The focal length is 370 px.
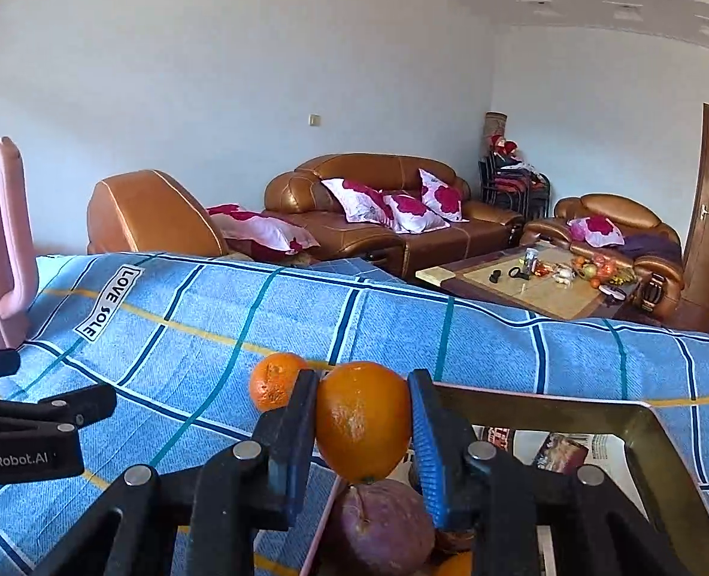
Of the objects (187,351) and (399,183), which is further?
(399,183)

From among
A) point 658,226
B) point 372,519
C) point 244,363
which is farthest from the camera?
point 658,226

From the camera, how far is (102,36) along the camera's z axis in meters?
1.364

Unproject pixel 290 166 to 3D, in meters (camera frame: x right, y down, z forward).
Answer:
(-0.470, -0.893, 2.571)

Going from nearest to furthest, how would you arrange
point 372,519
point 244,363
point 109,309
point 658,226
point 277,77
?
point 372,519 → point 244,363 → point 109,309 → point 277,77 → point 658,226

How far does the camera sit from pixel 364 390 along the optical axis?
108 mm

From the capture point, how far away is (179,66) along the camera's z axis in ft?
5.816

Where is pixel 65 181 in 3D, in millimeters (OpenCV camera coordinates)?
(-1662, -602, 1560)

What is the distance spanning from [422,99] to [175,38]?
2.359 metres

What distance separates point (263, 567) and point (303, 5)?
299.6 centimetres

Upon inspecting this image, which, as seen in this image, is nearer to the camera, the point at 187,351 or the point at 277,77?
the point at 187,351

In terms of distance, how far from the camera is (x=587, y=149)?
325.2 cm

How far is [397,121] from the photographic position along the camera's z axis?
3090 millimetres

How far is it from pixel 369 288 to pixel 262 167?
7.767 feet

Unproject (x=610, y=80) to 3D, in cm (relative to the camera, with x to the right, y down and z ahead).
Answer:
(281.1, -228.1, 282.7)

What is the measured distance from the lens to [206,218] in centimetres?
105.8

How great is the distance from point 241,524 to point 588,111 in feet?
14.759

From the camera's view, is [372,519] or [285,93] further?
[285,93]

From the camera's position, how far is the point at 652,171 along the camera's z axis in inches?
109.22

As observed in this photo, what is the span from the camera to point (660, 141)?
8.604ft

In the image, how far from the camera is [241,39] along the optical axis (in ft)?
6.416

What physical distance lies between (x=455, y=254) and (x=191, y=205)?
1883 mm

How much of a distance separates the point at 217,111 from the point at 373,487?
8.035ft
